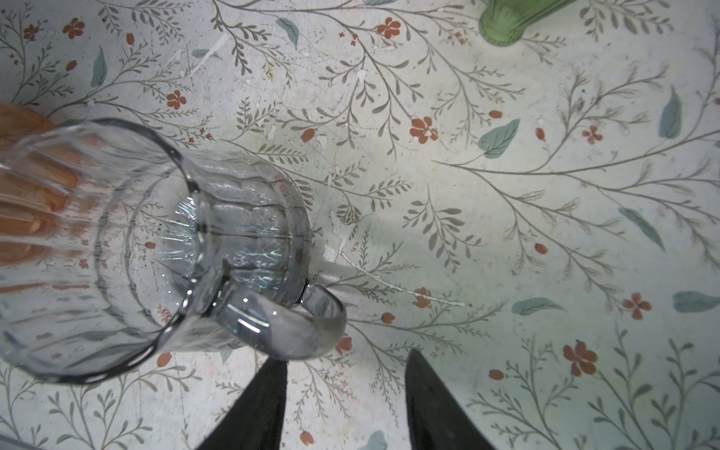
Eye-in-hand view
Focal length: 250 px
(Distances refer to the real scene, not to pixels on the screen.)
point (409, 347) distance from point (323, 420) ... 6.8 cm.
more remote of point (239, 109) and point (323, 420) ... Point (239, 109).
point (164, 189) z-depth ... 17.9 cm.
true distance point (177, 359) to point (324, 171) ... 15.1 cm.
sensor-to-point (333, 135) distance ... 17.6 cm.
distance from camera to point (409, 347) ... 15.8 cm.
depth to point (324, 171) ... 17.4 cm.
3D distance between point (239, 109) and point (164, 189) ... 7.5 cm.
